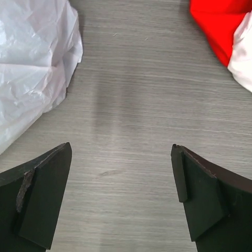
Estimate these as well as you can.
### How far forward, along the gripper's axis, is the bag at pixel <10, 68> from the tips of the jaws? Roughly is fine.
7 cm

### Which way is the bag at pixel <10, 68>, left or right of the gripper jaws?
left

